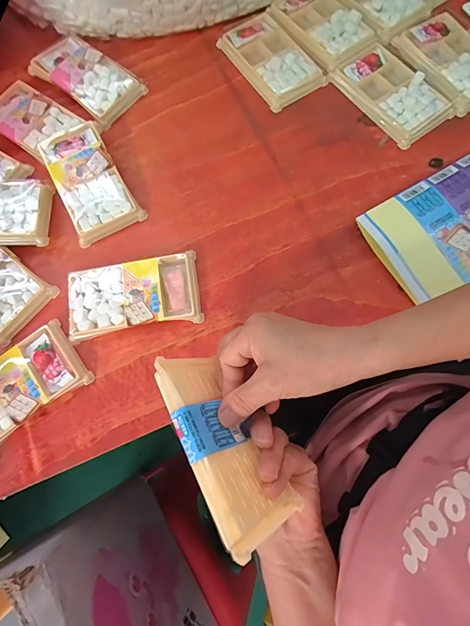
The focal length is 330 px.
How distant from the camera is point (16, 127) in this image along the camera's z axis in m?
0.391

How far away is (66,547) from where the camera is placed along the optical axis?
0.329m

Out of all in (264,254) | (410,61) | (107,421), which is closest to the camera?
(107,421)

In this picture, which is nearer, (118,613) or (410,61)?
(118,613)

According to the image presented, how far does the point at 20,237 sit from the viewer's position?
0.352 meters

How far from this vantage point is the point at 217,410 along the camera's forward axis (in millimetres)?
255

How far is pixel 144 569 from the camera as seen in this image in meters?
0.416

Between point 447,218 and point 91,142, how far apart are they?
39.8 cm

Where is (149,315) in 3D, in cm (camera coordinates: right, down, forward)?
(-8.5, 0.2, 32.6)

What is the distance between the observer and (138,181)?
0.383m

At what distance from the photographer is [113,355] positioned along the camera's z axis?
1.093ft

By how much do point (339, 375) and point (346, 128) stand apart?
317 millimetres

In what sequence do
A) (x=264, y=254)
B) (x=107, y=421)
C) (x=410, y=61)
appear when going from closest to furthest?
(x=107, y=421) < (x=264, y=254) < (x=410, y=61)

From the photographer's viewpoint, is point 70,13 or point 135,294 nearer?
point 135,294

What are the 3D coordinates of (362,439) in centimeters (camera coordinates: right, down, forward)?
(12.4, 12.3, 32.0)

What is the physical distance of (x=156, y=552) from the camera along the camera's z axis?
45.8 cm

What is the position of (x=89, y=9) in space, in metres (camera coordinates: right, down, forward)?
(-0.175, -0.366, 0.393)

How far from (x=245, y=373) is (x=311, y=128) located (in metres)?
0.306

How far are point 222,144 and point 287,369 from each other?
11.65 inches

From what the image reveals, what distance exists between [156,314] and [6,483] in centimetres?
21.0

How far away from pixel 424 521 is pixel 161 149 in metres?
0.429

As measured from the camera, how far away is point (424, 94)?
371mm

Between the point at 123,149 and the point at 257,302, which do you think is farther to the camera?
the point at 123,149
